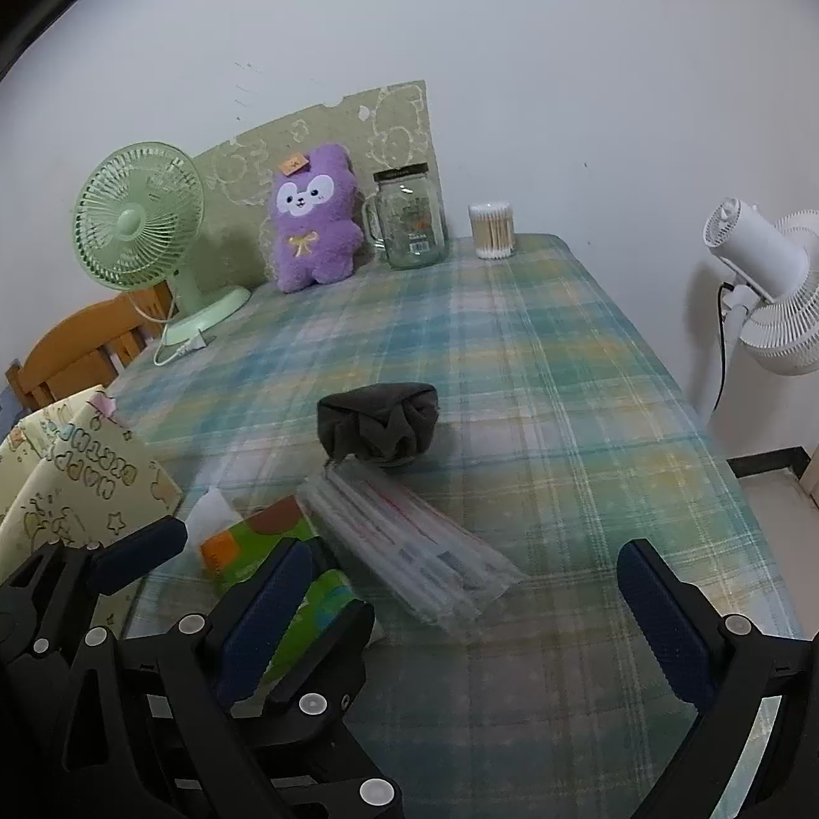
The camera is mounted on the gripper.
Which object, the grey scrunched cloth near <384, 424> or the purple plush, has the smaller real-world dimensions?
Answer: The grey scrunched cloth.
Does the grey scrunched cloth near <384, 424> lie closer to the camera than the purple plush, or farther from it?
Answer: Closer.
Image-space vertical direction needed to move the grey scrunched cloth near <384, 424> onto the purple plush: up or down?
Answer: Up.
